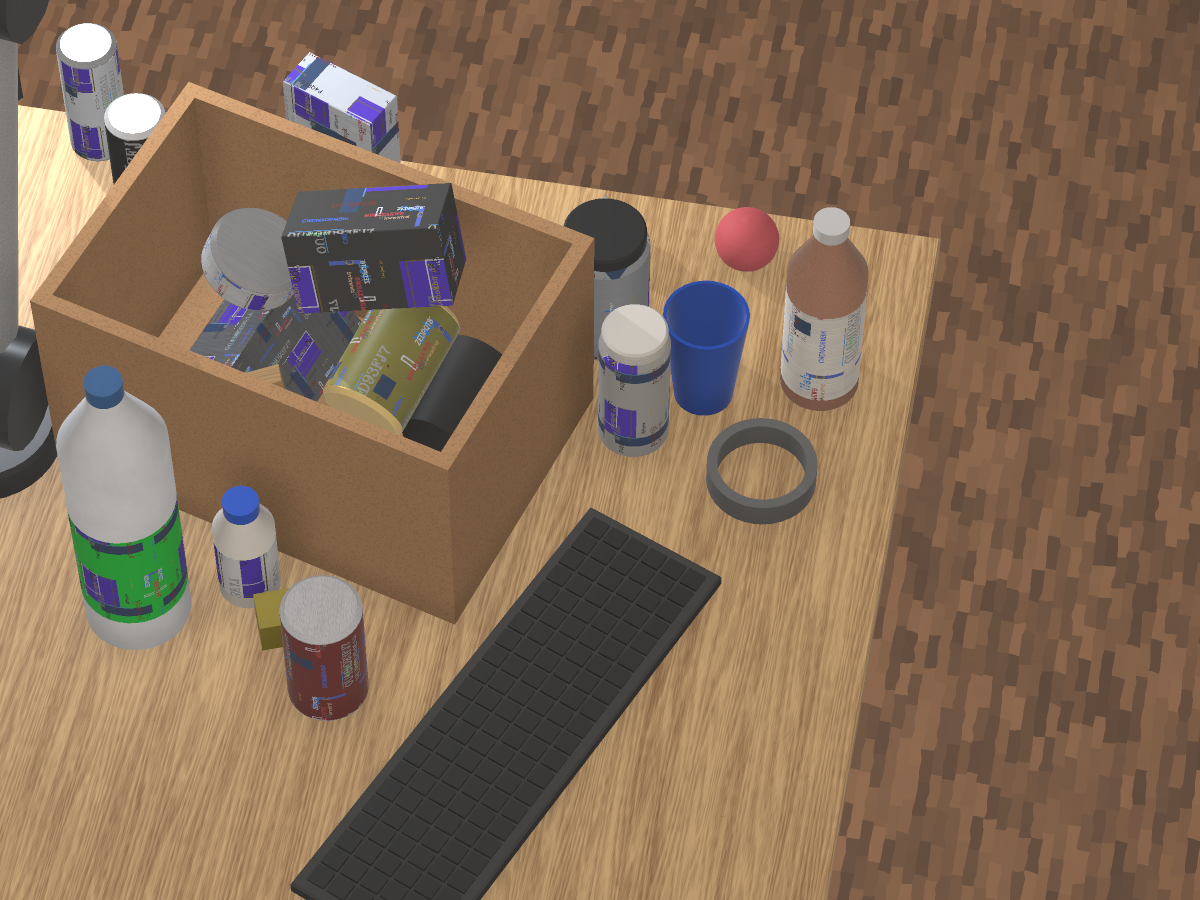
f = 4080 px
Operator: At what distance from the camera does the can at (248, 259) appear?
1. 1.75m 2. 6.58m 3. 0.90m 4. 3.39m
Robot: 4
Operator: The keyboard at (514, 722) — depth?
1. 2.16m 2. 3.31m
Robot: 2
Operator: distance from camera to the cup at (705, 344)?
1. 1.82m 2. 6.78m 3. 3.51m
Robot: 3
